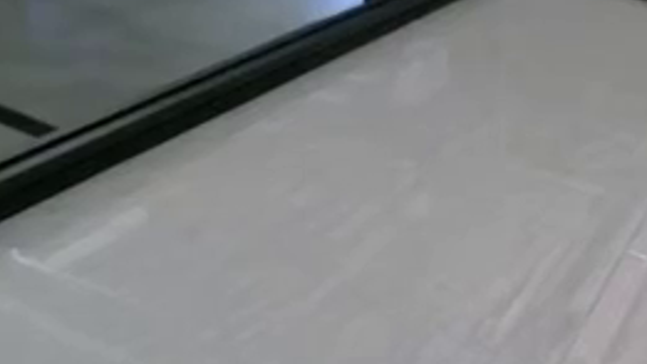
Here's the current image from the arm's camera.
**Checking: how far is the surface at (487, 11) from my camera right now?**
Roughly 643 millimeters.

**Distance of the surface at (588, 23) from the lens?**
Around 634 millimeters.

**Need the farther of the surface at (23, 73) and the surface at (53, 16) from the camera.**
The surface at (53, 16) is farther.

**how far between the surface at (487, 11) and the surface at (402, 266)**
Roughly 357 millimeters in a straight line.

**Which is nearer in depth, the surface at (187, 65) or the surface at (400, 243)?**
The closer one is the surface at (400, 243).

